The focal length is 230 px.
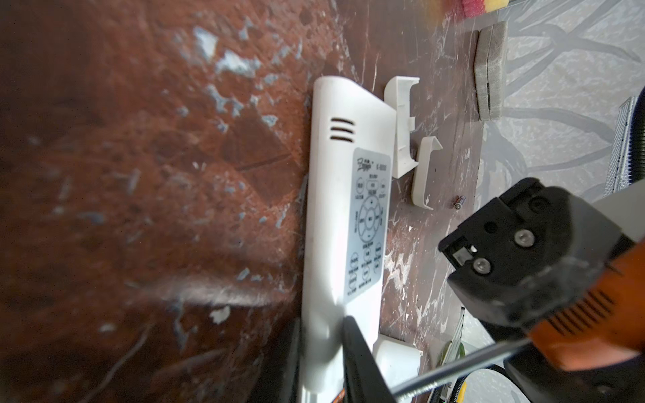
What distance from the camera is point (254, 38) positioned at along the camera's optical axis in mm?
69

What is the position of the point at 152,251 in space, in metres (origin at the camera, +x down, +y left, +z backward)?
(0.012, 0.041, -0.055)

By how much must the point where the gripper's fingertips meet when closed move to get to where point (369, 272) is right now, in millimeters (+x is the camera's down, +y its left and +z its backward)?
(-18, -24, -15)

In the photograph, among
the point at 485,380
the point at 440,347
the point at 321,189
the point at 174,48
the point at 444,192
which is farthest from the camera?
the point at 485,380

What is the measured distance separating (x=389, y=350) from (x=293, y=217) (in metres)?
0.127

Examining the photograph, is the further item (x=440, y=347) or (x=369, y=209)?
(x=440, y=347)

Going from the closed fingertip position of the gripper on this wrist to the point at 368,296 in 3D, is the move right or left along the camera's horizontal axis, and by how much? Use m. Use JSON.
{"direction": "right", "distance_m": 0.024}

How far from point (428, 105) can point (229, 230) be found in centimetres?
20.0

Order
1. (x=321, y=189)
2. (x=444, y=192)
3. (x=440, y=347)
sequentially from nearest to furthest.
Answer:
(x=321, y=189), (x=444, y=192), (x=440, y=347)

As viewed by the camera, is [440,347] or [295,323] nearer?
[295,323]

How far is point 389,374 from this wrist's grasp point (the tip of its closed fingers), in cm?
9.8

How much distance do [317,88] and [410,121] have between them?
0.350 feet

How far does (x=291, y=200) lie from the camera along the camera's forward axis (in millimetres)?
88

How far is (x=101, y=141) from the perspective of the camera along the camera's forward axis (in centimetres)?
4.6

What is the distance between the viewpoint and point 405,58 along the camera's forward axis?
155 mm

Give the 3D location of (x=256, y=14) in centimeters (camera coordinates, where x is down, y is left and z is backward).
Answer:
(-5.3, 2.0, -6.9)

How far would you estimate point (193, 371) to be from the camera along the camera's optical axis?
0.217 ft

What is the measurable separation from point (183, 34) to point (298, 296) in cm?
9.1

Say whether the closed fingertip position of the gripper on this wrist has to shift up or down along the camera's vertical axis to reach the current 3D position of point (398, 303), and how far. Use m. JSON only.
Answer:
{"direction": "down", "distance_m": 0.033}

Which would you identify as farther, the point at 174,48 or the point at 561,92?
the point at 561,92

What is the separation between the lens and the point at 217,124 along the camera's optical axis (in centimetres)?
6.4

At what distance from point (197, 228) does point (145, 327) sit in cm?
2.5

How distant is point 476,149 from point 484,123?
5.54 inches

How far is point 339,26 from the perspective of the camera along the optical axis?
0.099 metres

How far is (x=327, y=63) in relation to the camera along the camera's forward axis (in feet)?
0.314

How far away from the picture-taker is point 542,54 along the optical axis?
1.633 feet

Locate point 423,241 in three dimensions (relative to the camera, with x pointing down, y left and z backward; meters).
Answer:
(0.040, -0.107, -0.238)
